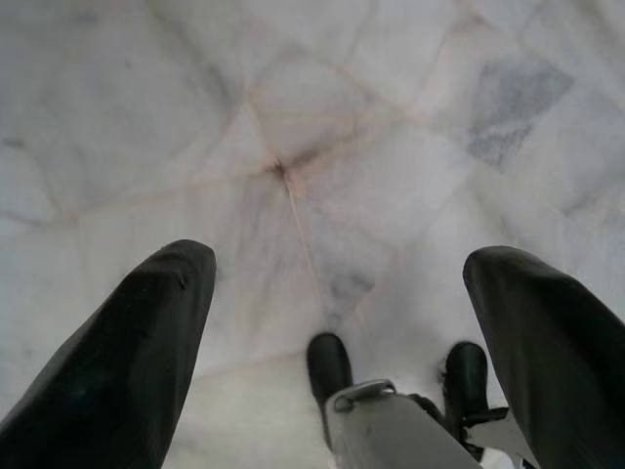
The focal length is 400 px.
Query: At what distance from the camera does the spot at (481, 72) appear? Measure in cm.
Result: 73 cm
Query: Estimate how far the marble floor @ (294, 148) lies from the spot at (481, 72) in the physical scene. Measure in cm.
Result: 38 cm
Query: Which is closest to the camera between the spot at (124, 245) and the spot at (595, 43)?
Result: the spot at (124, 245)
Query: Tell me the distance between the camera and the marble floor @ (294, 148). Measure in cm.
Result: 70 cm
